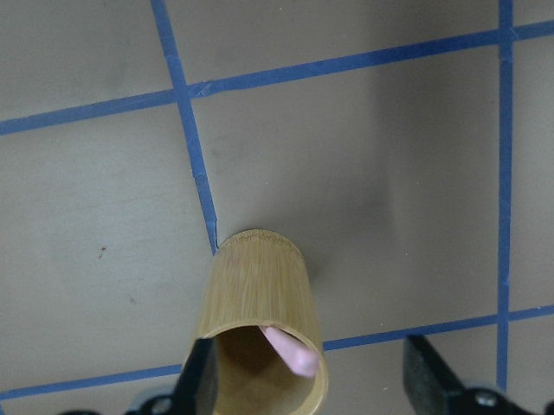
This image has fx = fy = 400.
What depth does the camera see pixel [350, 80] at? Reply in plain English.
Answer: Somewhere near 293 millimetres.
How far from pixel [350, 80] is pixel [269, 29]? Reply in plain English.
Answer: 68 millimetres or so.
Could you estimate how far pixel [269, 29] is from the camera? Reply in plain English.
Answer: Looks like 280 millimetres.
Could you estimate how far pixel [479, 373] is from the camera? Reply in plain English.
Answer: It's roughly 382 millimetres from the lens.
How far does the camera sit from pixel [414, 198]? Reply in plain English.
Answer: I'd say 323 millimetres.
Compared with pixel [145, 394], is pixel [303, 215] closer to the camera?
Answer: Yep
Need depth of pixel [331, 254] from the camera. Reply in plain English.
Answer: 338 millimetres, roughly.
